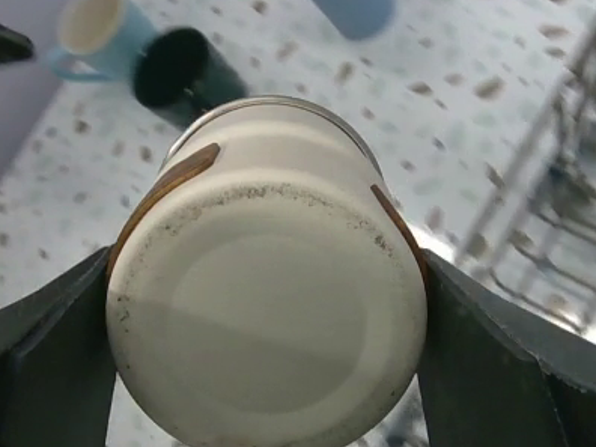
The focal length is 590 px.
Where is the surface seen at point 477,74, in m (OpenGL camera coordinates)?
(0.156, 0.130, -0.515)

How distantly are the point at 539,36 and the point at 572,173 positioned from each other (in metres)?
0.142

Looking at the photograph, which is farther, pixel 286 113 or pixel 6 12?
pixel 6 12

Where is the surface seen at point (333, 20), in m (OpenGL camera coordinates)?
(0.033, 0.191, -0.548)

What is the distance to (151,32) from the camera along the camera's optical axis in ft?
2.029

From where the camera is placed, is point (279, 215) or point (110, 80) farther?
point (110, 80)

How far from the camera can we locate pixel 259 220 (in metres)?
0.109

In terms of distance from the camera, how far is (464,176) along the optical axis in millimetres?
495

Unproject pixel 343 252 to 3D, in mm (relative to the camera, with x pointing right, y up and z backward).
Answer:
(8, -5, -110)

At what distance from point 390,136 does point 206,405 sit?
1.427 ft

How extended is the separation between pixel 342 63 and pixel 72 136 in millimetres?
338

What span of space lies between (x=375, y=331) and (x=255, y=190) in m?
0.037

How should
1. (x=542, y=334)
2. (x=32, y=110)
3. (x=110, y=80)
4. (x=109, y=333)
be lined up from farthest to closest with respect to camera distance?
(x=32, y=110) → (x=110, y=80) → (x=109, y=333) → (x=542, y=334)

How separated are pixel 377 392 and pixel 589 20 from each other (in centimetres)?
47.6

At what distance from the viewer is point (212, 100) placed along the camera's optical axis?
546mm

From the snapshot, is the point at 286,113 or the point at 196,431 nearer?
the point at 196,431

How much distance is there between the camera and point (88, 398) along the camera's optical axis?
114 millimetres

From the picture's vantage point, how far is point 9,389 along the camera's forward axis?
0.080 metres

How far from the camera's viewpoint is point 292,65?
59.5 centimetres

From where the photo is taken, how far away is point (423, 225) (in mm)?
496

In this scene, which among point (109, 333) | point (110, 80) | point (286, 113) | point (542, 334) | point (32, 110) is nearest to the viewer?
point (542, 334)

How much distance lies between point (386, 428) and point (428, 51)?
326 millimetres

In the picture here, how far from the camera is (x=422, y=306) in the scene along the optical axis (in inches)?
4.69
